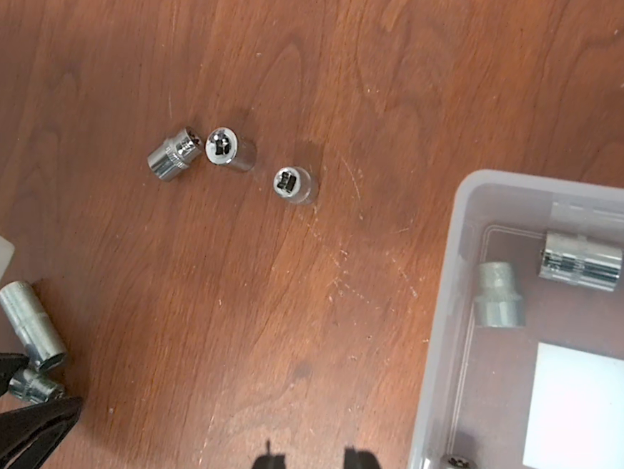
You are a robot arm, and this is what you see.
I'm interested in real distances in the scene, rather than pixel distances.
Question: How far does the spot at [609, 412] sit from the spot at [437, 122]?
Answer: ~126 millimeters

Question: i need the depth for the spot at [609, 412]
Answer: ~185 millimeters

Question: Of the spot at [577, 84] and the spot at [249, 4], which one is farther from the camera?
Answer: The spot at [249, 4]

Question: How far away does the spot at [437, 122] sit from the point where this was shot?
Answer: ~211 millimeters

